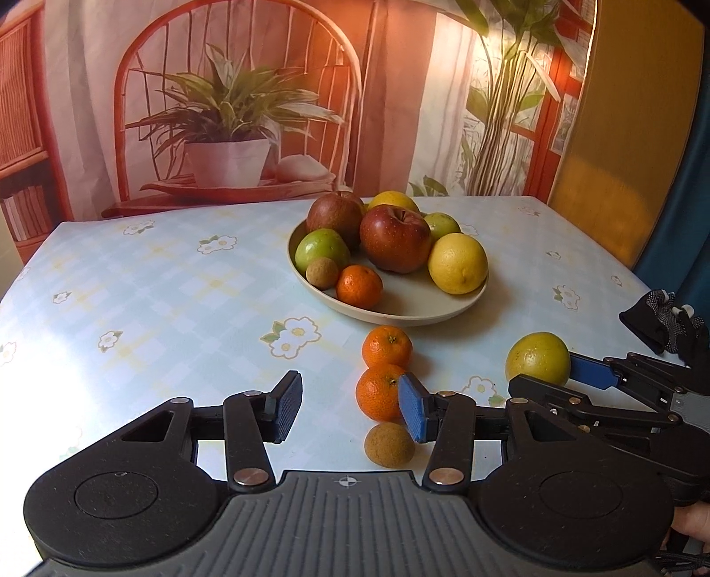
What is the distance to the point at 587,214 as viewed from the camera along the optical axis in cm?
64.5

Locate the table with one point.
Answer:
(155, 284)

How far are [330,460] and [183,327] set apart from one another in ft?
0.530

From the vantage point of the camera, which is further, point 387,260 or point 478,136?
point 478,136

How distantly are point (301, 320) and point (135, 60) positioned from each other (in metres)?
0.474

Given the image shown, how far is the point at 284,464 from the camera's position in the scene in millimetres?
179

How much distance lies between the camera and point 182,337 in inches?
9.61

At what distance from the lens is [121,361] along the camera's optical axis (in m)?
0.217

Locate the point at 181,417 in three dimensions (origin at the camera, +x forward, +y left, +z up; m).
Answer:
(0.079, 0.046, -0.033)

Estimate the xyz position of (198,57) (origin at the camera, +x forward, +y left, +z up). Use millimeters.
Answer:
(355, 220, 357)

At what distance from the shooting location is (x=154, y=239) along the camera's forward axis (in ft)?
1.147

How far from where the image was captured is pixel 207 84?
1.275ft

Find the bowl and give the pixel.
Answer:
[398,312]

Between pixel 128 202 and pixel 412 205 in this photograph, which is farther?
pixel 128 202

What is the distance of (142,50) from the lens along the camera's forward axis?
0.315 metres

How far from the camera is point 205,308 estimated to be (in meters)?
0.272

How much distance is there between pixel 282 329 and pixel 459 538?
0.757ft

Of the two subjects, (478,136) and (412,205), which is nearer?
(412,205)

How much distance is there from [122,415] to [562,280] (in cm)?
46.9
